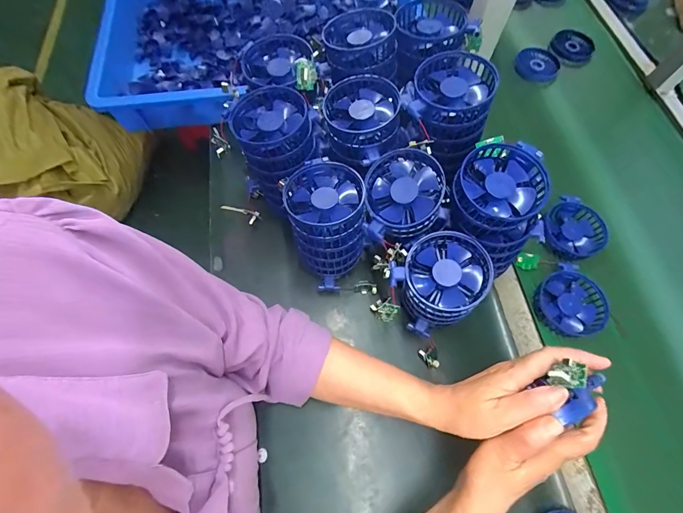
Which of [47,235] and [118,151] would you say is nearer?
[47,235]

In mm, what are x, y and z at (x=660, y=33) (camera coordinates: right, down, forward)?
(702, -490, 752)

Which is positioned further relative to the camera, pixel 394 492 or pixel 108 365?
pixel 394 492

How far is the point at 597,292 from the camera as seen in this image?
1.543 feet

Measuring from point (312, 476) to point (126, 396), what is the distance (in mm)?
292

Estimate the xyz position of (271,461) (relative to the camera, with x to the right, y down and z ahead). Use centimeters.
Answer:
(-8.3, 24.2, 40.4)

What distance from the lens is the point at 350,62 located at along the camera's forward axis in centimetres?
41.8

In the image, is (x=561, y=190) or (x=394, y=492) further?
(x=561, y=190)

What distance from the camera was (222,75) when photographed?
1.903 feet

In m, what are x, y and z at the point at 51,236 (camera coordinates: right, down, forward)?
(-0.158, -0.011, 0.186)

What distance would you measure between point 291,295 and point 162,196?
3.719ft

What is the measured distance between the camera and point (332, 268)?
43.7 cm

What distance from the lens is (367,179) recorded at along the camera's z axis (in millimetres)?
406

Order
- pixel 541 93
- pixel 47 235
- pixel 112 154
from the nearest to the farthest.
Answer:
pixel 47 235
pixel 541 93
pixel 112 154

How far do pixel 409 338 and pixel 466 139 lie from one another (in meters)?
0.261

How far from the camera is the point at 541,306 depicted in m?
0.463

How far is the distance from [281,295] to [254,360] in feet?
0.533

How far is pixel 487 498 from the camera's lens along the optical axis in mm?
294

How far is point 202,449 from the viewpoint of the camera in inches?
9.47

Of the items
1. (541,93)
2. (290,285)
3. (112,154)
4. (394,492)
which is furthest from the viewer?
(112,154)

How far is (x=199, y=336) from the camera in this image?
0.834 ft

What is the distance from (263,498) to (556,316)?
43.3 cm

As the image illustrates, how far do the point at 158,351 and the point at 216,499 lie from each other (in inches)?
4.08
